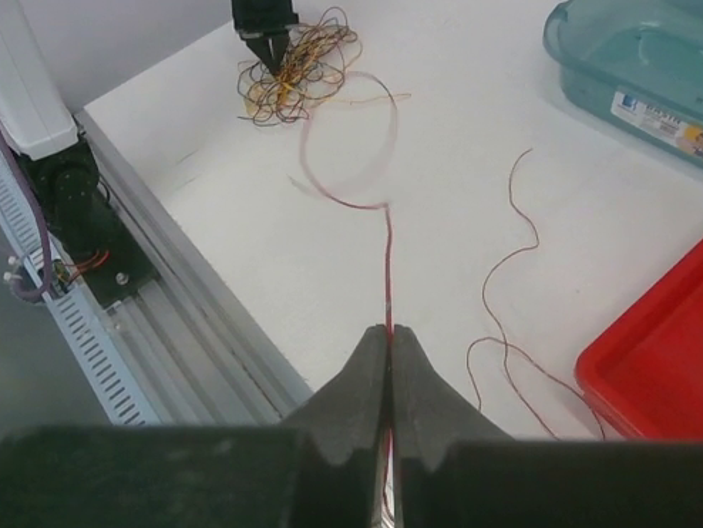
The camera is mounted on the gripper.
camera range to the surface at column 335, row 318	57 centimeters.
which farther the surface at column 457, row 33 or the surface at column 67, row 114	The surface at column 457, row 33.
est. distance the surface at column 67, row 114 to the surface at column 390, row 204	33 centimeters.
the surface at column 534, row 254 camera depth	57 centimeters.
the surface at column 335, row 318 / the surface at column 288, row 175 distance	21 centimeters.
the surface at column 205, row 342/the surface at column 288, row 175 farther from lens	The surface at column 288, row 175.
